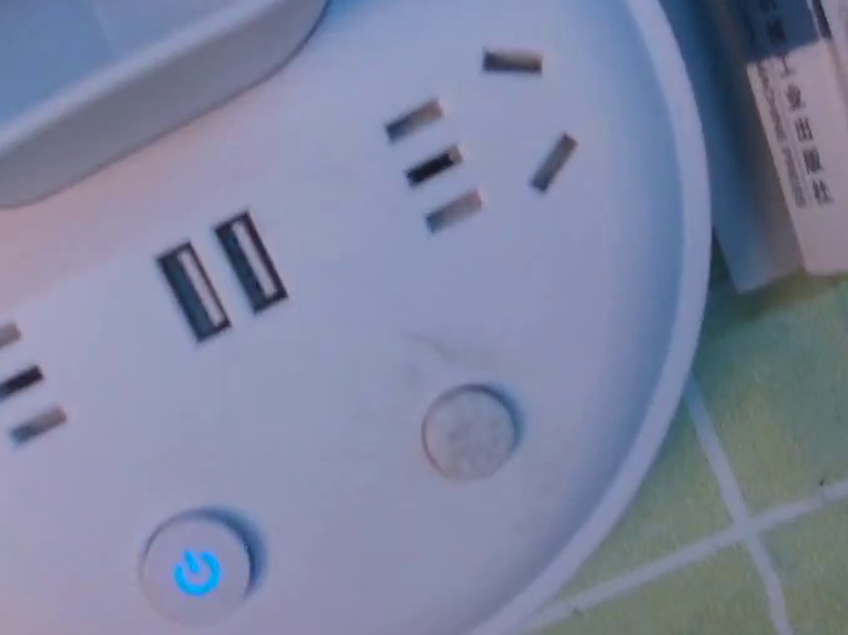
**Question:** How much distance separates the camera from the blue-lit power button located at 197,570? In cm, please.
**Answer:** Seen from the camera, the blue-lit power button located at 197,570 lies at a depth of 15.8 cm.

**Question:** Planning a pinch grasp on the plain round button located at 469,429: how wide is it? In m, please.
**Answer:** The real-world width of the plain round button located at 469,429 is close to 0.013 m.

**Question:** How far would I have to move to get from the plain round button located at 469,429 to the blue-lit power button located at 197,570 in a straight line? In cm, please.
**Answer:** As the crow flies, the plain round button located at 469,429 to the blue-lit power button located at 197,570 is 4.2 cm.

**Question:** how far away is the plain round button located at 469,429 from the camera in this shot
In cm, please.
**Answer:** The plain round button located at 469,429 lies at roughly 15.4 cm from the camera.

